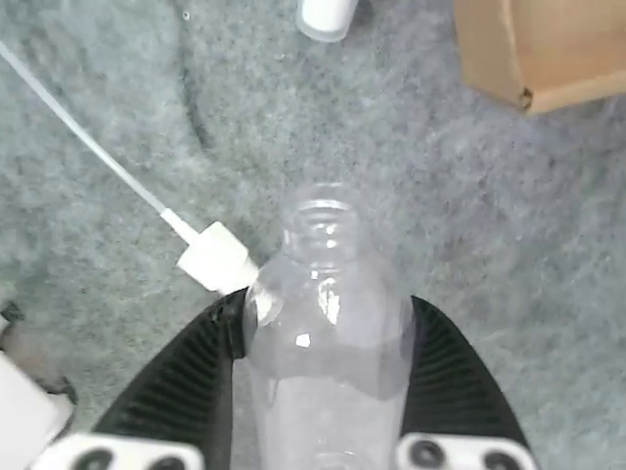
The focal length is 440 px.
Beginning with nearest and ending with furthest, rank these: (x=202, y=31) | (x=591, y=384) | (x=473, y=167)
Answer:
(x=202, y=31)
(x=473, y=167)
(x=591, y=384)

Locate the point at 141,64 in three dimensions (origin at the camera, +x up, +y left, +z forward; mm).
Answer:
(62, 65, 158)

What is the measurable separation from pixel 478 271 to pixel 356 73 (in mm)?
99

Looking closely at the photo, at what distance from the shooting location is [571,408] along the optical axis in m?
0.23

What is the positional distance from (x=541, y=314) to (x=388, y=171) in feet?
0.33

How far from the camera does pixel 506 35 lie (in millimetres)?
109

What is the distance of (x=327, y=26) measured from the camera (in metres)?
0.14

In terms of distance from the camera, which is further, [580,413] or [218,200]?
[580,413]

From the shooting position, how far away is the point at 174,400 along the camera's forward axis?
89 millimetres

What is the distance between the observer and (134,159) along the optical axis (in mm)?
171

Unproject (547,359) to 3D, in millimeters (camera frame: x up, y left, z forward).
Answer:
(-60, -109, 214)

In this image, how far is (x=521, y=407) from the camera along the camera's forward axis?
0.739 ft

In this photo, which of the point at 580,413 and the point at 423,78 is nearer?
the point at 423,78

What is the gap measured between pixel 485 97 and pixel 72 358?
0.21m

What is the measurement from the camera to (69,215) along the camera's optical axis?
180 millimetres

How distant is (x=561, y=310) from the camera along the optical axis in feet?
0.67

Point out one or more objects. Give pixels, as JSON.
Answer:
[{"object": "uncapped bottle", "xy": [327, 283]}]

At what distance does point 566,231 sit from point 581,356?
0.225 ft
